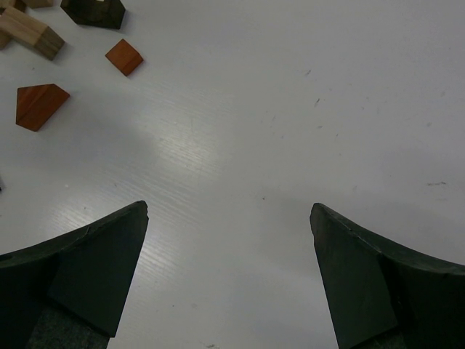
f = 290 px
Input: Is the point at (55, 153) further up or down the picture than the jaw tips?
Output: up
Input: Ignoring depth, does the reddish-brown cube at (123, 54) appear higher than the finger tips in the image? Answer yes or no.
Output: yes
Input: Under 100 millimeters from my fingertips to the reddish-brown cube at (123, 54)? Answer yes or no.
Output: no
